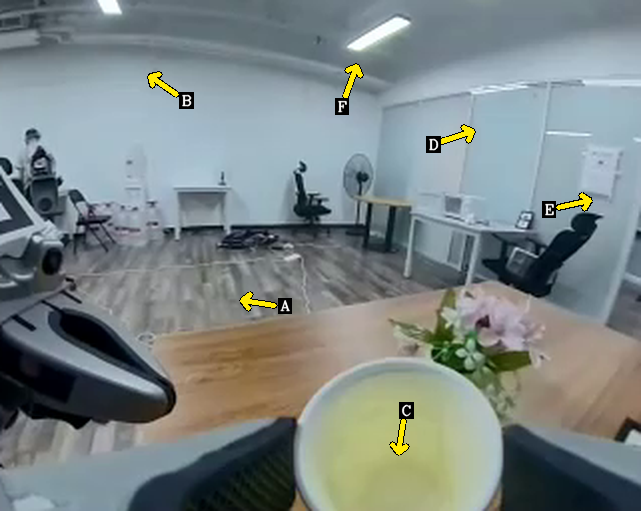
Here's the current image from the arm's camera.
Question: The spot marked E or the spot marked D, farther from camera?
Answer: The spot marked D.

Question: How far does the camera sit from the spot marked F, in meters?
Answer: 4.96 m.

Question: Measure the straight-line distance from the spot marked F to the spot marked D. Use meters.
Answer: 2.65 m.

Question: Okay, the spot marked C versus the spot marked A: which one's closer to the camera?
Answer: The spot marked C.

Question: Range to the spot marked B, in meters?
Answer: 4.15 m.

